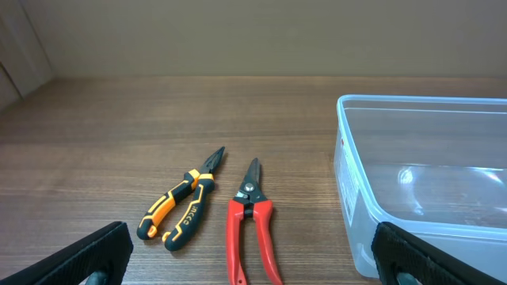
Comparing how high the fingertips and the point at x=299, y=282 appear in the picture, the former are higher.
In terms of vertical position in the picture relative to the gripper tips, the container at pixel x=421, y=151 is further up.
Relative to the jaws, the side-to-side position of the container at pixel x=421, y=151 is 22 cm to the right.
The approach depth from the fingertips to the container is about 22 cm.
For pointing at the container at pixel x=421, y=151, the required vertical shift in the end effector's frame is down.
